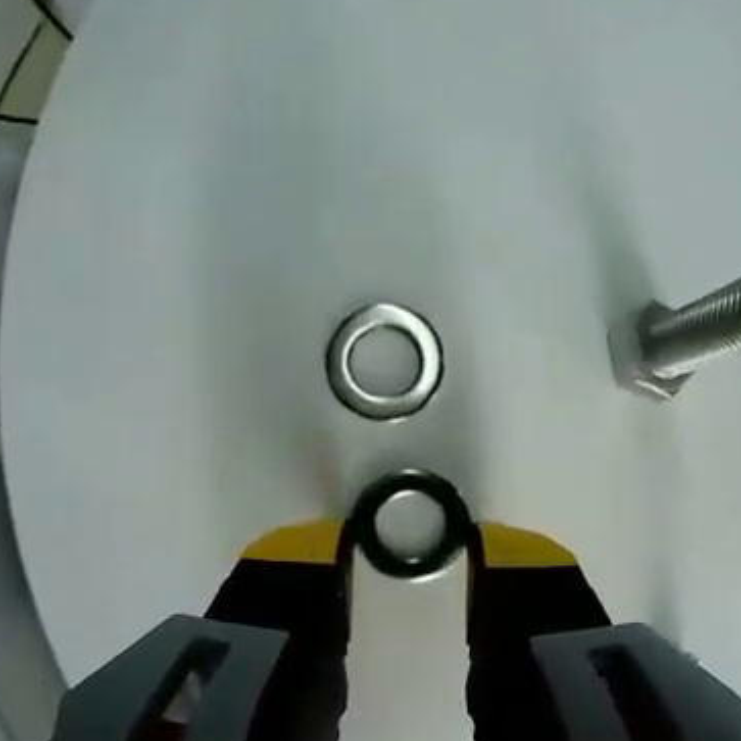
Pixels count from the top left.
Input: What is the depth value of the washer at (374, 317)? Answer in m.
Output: Around 0.136 meters.
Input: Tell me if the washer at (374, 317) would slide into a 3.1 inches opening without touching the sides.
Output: Yes.
